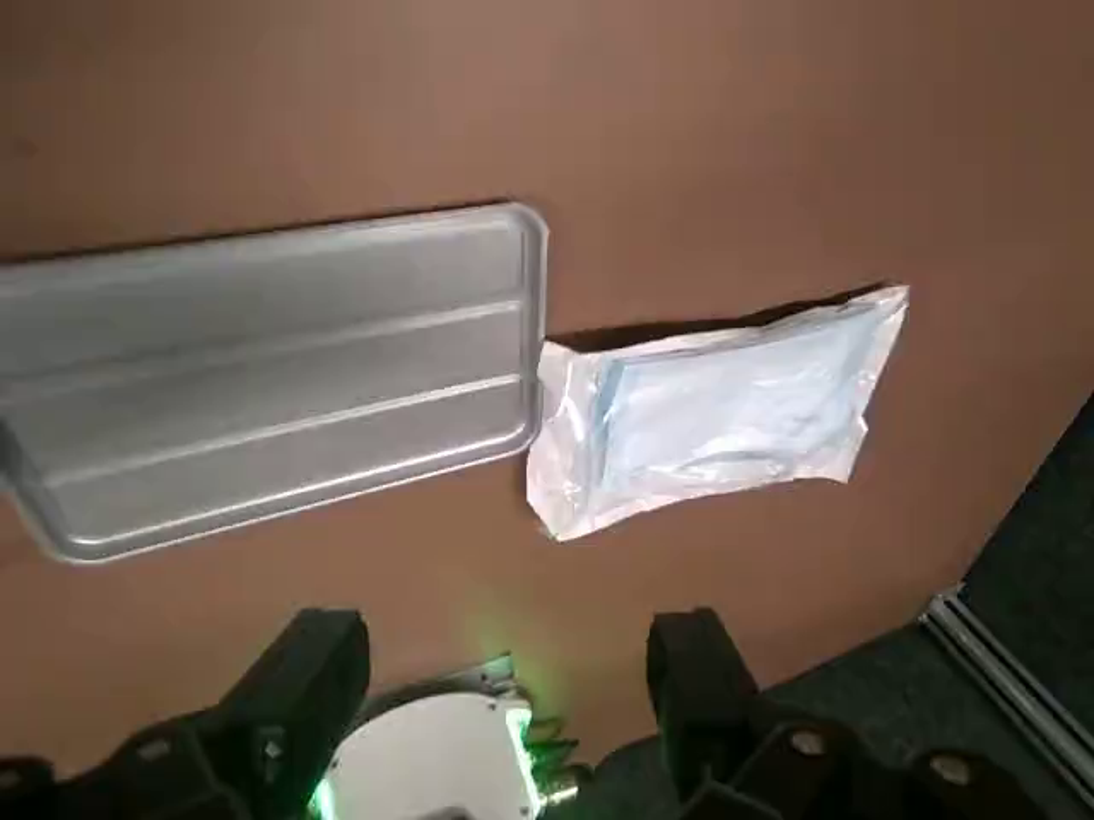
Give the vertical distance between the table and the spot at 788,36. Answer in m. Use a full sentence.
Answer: Relative to the table, the height of the spot at 788,36 is 0.00 m.
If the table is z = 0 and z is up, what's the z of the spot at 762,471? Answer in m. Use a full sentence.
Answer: Measured up from the table, the spot at 762,471 is at 0.03 m.
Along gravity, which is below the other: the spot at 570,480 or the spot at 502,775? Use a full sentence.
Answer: The one that's lower is the spot at 570,480.
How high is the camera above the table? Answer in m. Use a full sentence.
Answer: The camera is 0.27 m above the table.
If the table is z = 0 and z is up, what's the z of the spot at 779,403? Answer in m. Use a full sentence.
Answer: Measured up from the table, the spot at 779,403 is at 0.03 m.
